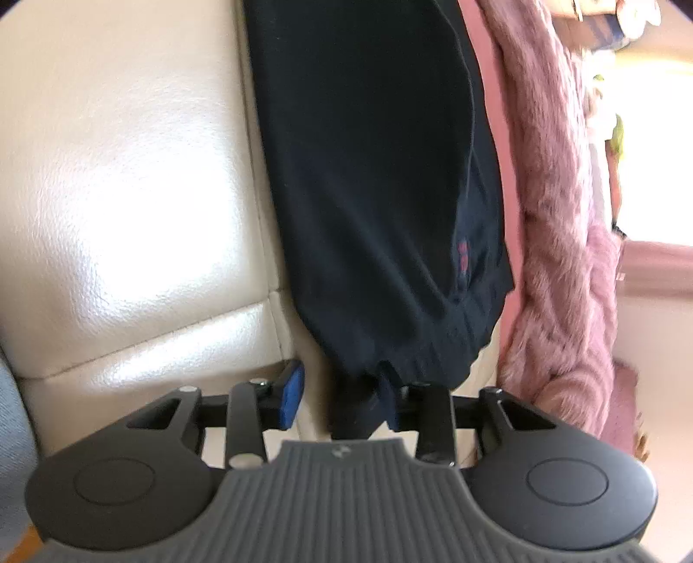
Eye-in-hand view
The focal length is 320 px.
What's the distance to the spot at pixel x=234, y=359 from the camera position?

Approx. 140 millimetres

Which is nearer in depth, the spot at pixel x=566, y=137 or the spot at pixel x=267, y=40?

The spot at pixel x=267, y=40

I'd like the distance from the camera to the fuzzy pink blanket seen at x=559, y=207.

Approx. 377 millimetres

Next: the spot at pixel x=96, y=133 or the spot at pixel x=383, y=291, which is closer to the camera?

The spot at pixel x=96, y=133

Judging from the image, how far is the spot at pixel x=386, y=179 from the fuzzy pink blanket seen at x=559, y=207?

Approx. 347 millimetres

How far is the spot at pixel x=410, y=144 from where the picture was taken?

Approx. 189 millimetres

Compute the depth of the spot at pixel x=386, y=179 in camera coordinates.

Approx. 183 millimetres

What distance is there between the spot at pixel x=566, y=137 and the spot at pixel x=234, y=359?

Approx. 501 millimetres

